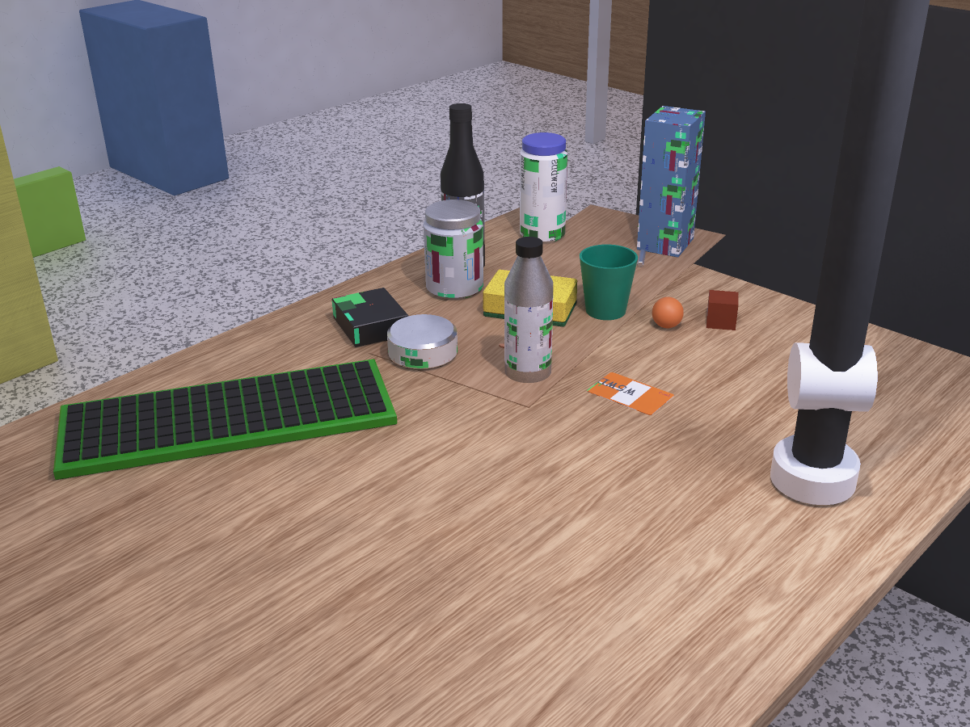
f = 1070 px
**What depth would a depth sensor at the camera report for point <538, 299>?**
around 1.20 m

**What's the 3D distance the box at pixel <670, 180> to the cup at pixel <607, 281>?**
around 0.24 m

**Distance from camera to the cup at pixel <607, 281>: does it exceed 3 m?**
no

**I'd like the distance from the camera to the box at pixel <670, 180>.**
around 1.50 m

